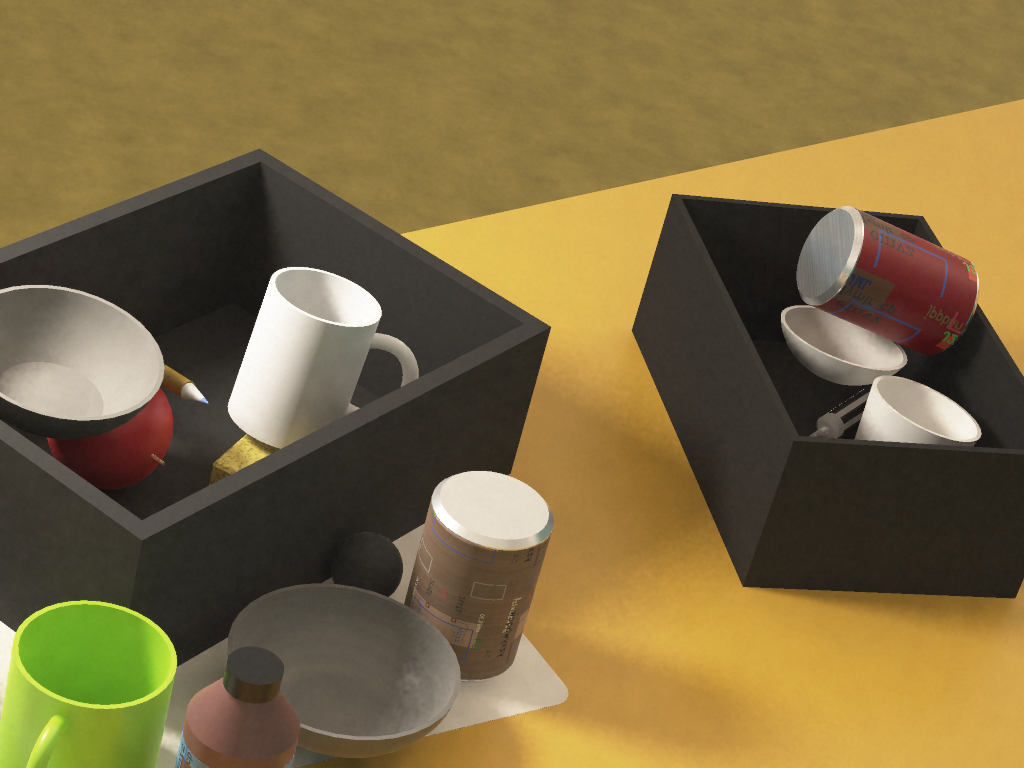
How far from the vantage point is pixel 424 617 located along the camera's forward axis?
1.569 metres

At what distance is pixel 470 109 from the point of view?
3621 millimetres

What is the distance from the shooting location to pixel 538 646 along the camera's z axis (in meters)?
1.637

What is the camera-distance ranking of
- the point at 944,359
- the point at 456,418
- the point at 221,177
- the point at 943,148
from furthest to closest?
1. the point at 943,148
2. the point at 944,359
3. the point at 221,177
4. the point at 456,418

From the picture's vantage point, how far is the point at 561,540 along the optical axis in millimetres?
1734

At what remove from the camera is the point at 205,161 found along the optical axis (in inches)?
131.57

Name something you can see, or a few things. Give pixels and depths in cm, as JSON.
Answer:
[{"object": "bottle", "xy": [241, 717], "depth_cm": 136.6}, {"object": "can", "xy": [480, 567], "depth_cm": 153.9}]

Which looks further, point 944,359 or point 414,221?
point 414,221

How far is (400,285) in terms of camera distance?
177.2cm

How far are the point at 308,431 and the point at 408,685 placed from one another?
0.188m

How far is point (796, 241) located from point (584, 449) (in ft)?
0.825

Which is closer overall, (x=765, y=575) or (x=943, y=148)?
(x=765, y=575)

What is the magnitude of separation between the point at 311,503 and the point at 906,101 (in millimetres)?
2534

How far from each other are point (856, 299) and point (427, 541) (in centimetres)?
41.3

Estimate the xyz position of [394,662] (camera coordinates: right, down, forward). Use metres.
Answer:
(-0.070, 0.166, 1.572)

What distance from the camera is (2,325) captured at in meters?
1.610

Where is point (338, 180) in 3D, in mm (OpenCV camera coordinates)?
(-222, -260, 3378)

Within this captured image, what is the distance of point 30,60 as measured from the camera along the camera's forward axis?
136.10 inches
